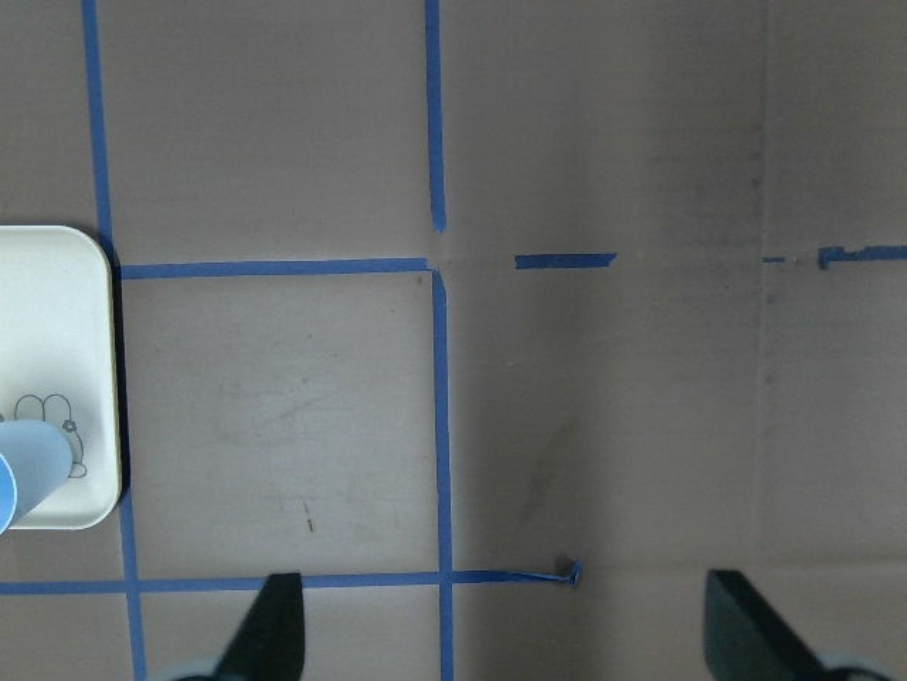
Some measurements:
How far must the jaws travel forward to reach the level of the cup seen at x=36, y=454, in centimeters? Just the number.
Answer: 27.7
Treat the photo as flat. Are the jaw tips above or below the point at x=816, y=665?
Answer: Above.
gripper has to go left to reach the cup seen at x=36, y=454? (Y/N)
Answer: Y.
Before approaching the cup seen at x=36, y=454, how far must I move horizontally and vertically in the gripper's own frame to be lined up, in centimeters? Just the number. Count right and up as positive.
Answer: [-29.6, -4.7]
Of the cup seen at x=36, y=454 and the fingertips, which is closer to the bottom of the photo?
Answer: The fingertips.
